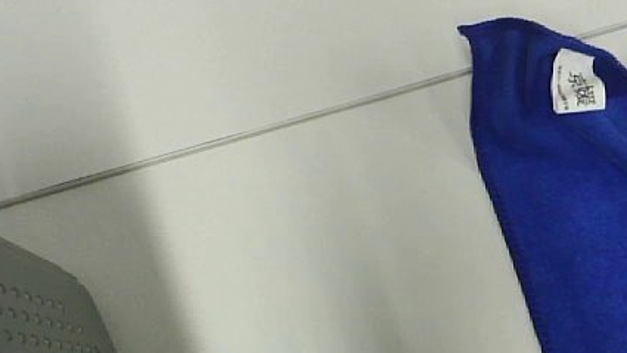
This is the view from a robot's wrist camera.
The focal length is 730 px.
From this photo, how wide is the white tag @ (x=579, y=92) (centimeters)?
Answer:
2.8
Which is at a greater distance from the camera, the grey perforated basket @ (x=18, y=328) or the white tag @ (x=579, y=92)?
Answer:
white tag
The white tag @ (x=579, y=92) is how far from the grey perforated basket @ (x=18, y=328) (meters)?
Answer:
0.299
